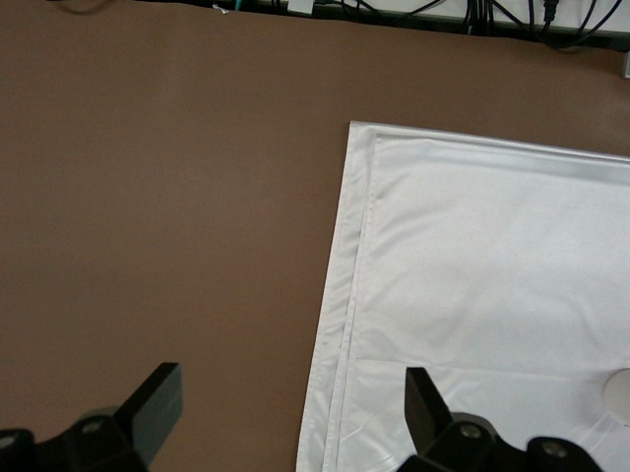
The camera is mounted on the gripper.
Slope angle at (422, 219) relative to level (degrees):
1
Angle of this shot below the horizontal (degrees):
87
